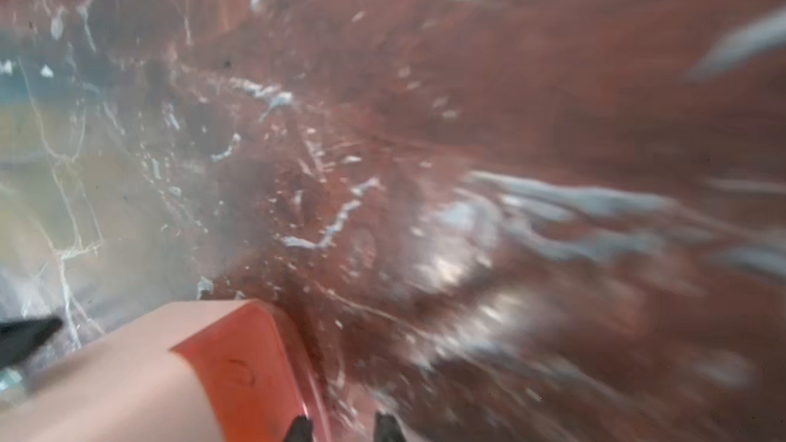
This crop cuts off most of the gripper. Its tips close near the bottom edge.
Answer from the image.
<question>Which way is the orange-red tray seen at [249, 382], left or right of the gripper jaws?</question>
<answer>left</answer>
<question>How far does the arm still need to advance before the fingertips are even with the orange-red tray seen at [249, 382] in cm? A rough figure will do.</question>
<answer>1</answer>
